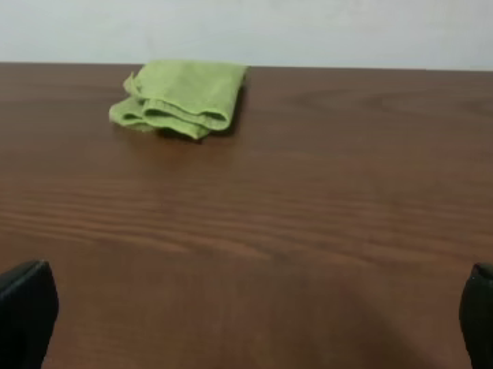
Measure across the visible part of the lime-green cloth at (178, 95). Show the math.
Actual size ≈ 13.3 cm
Endpoints: (124, 86), (238, 105)
Apparent size = √((238 − 124)² + (105 − 86)²) = 116 px
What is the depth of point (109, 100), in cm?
56.3
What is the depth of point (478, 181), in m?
0.391
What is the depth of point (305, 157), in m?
0.435
